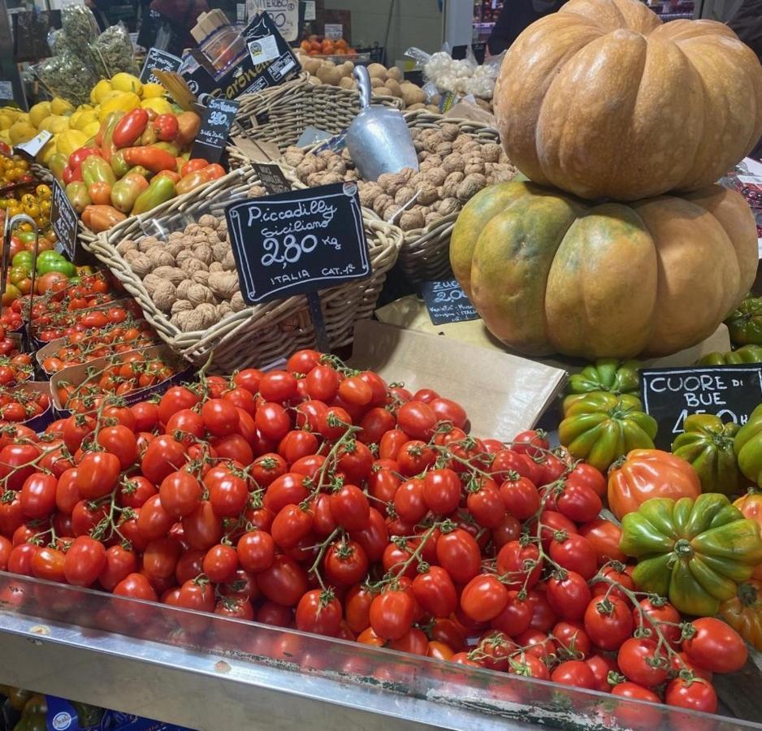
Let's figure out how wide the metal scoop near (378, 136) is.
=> approx. 10 centimetres
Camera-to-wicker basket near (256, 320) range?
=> approx. 136 centimetres
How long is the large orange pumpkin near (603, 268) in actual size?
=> approx. 37 centimetres
